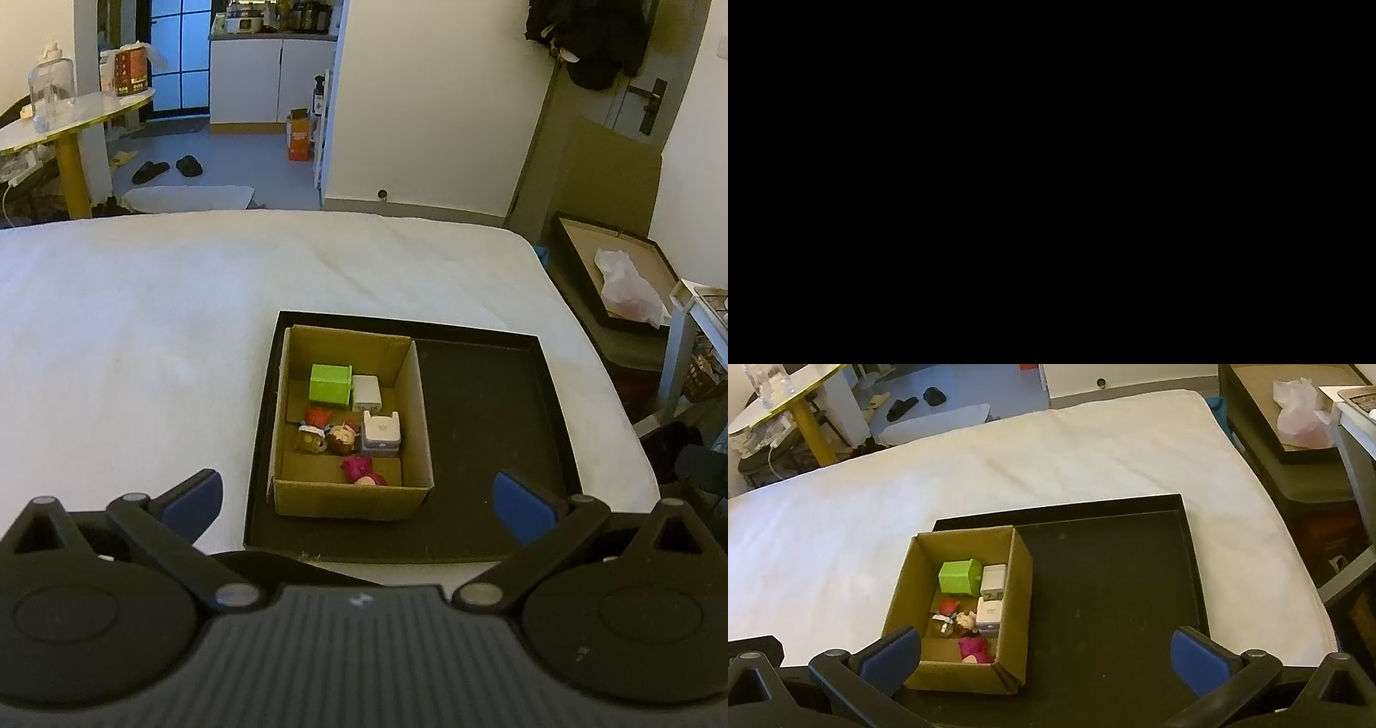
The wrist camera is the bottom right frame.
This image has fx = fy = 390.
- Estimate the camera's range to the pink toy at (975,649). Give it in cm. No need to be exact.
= 47
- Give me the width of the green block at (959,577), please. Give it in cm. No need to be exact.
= 6
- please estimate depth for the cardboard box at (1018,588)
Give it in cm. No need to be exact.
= 48
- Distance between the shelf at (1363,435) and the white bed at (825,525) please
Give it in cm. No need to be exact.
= 100
